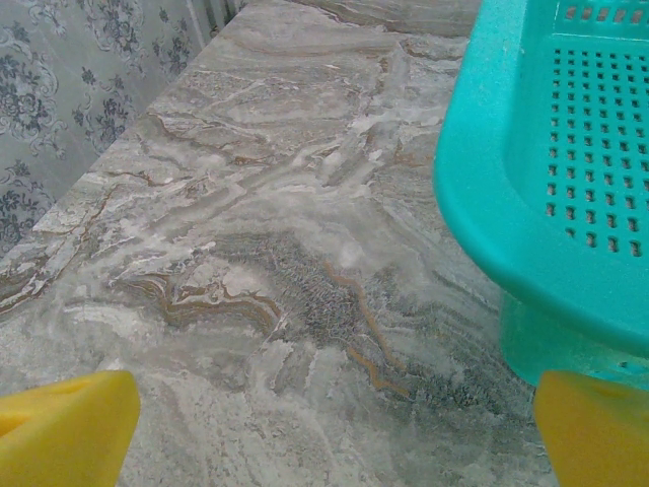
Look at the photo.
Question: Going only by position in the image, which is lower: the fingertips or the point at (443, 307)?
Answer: the fingertips

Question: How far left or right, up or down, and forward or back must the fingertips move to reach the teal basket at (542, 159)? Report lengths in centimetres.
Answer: 11.4 centimetres right, 2.0 centimetres up and 14.9 centimetres forward

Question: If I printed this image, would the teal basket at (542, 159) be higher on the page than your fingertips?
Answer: yes

